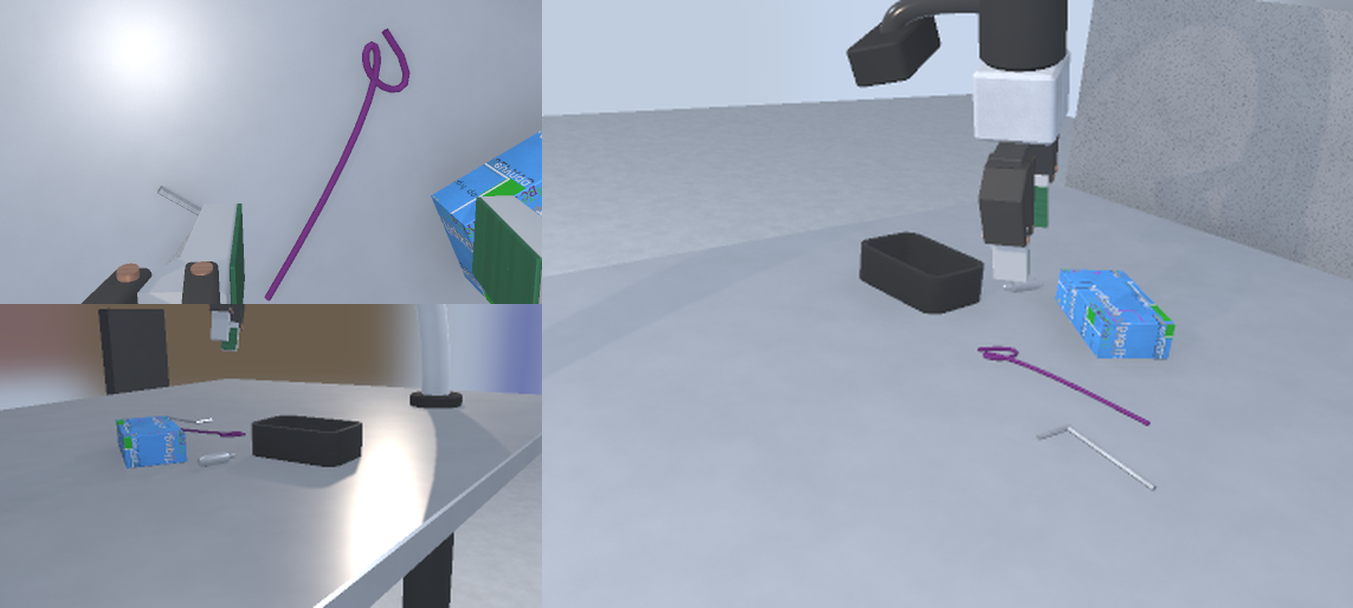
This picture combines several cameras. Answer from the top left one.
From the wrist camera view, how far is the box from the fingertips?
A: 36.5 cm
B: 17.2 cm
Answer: B
